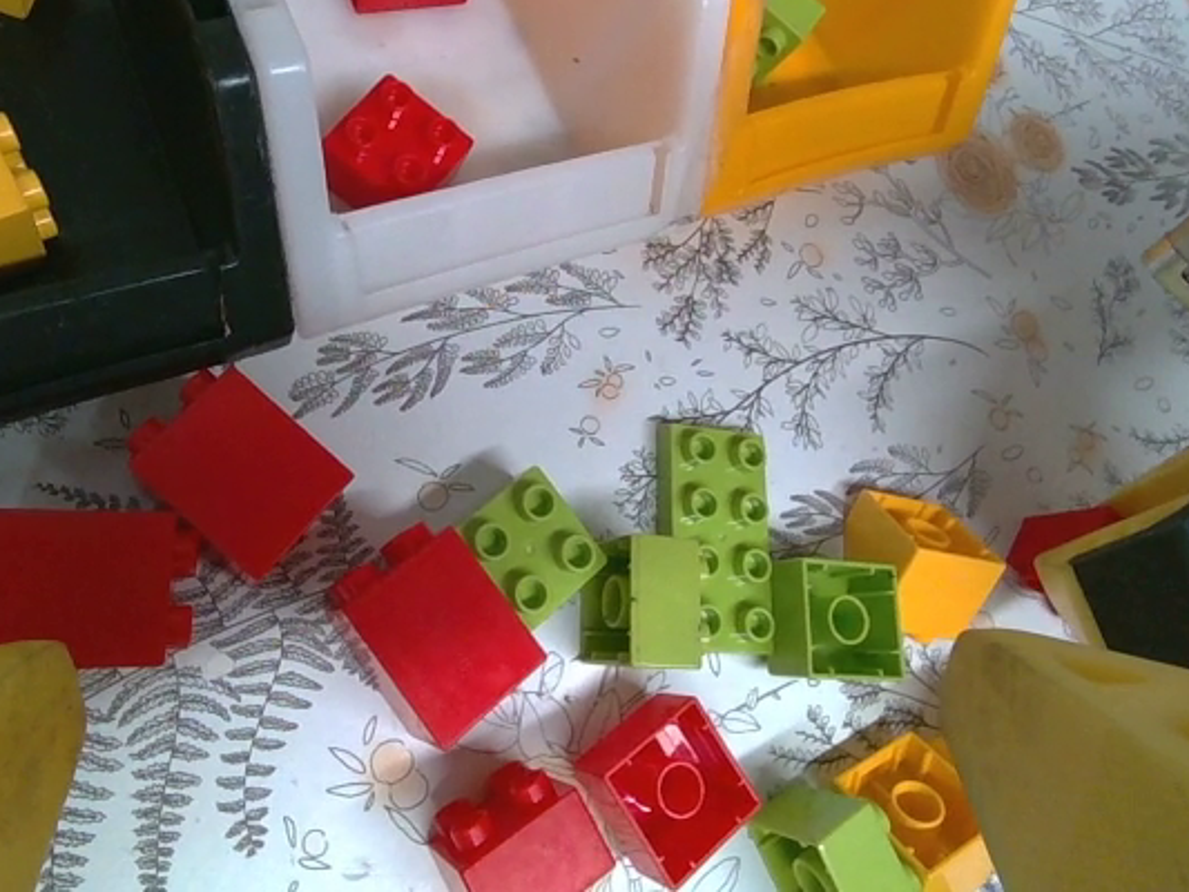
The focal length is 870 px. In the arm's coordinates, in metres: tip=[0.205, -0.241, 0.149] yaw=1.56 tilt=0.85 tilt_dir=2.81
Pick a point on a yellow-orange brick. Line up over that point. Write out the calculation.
Yellow-orange brick: at (922, 558)
Spot straight below the gripper: (328, 673)
Offset right in the picture ~ 0.160 m
Offset up in the picture ~ 0.027 m
Picture right, in the arm's axes = (cos(yaw), sin(yaw)) = (cos(1.56), sin(1.56)) = (0.011, 1.000)
Picture up, in the arm's axes = (-sin(yaw), cos(yaw)) = (-1.000, 0.011)
Move = offset right * picture right + offset up * picture up = 0.160 * (0.011, 1.000) + 0.027 * (-1.000, 0.011) = (-0.025, 0.160) m
New position = tip + move = (0.205, -0.241) + (-0.025, 0.160) = (0.180, -0.081) m
Distance to move = sqrt((-0.025)**2 + 0.160**2) = 0.162 m
Already lined up (within 0.02 m)? 0.162 >= 0.02, so no
